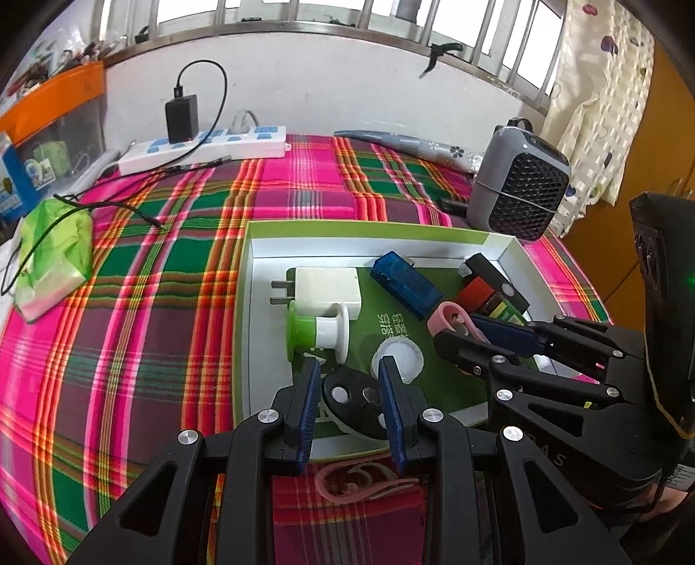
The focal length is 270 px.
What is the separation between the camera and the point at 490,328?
14.9 cm

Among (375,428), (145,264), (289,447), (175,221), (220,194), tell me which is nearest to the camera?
(289,447)

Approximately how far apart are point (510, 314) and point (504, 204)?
0.137 m

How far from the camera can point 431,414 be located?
76mm

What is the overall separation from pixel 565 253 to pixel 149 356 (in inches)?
20.40

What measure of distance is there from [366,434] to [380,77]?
1.937ft

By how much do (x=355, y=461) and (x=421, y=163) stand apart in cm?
42.1

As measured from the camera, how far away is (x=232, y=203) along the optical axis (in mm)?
227

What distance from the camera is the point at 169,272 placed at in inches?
6.67

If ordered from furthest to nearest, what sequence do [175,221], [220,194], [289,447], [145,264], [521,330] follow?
[220,194]
[175,221]
[145,264]
[521,330]
[289,447]

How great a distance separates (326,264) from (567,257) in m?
0.378

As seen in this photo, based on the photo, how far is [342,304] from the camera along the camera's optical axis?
0.143 meters

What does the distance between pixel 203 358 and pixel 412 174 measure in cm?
34.1

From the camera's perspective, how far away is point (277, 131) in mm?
317

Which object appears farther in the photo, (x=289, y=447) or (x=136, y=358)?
(x=136, y=358)

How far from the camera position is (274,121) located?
44.1 centimetres

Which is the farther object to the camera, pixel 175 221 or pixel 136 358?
pixel 175 221

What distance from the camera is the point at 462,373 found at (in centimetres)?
16.0

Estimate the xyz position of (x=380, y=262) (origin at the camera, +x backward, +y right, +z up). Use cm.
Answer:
(-18.8, 2.4, 2.3)

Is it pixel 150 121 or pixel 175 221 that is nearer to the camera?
pixel 175 221

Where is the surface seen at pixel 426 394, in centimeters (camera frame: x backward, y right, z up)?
(-14.7, 4.8, -5.9)

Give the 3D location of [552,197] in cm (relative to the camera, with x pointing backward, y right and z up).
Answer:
(-21.4, 22.6, 10.7)

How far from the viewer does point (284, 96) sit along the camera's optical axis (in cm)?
40.5
